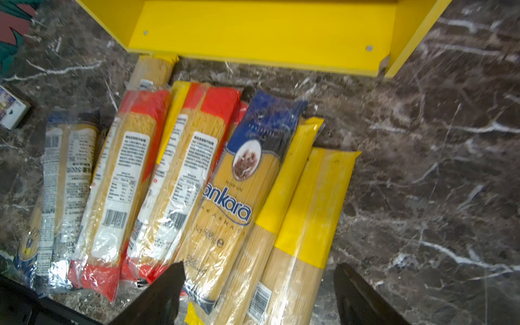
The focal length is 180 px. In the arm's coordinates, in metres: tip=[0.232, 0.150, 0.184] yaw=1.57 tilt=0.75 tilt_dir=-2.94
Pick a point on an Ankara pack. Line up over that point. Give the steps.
Ankara pack: pixel (233, 191)
Spot straight below the gripper: (279, 241)
Offset right in the picture: about -0.057 m
Offset up in the picture: about 0.058 m
Picture right, in the arm's axes = (cos(yaw), sin(yaw)) = (cos(1.57), sin(1.57)) = (0.001, 1.000)
Picture up, in the arm's axes = (-sin(yaw), cos(yaw)) = (-1.000, 0.001)
Move = offset right * picture right + offset up * picture up = -0.057 * (0.001, 1.000) + 0.058 * (-1.000, 0.001) = (-0.058, -0.057) m
Target = tip + move = (0.232, 0.150) + (-0.058, -0.057) = (0.174, 0.093) m
Length of the move = sqrt((-0.058)^2 + (-0.057)^2) = 0.081 m
Lined up already (within 0.02 m)? 0.081 >= 0.02, so no
